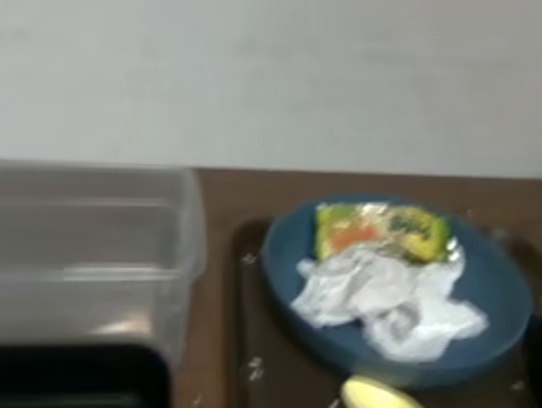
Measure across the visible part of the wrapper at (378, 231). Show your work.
True span ≈ 11.7 cm
Endpoints: (315, 230), (449, 233)
Span in pixels = √((449 − 315)² + (233 − 230)²) = 134 px
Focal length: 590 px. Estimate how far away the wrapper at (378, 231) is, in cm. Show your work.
Distance from the camera = focal length × true span ÷ span in pixels = 590 × 11.7 ÷ 134 = 51.5 cm
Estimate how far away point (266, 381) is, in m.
0.406
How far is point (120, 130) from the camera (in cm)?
63.3
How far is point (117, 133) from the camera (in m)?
0.634
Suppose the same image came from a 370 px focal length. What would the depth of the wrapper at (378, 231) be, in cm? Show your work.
Distance from the camera = focal length × true span ÷ span in pixels = 370 × 11.7 ÷ 134 = 32.3 cm
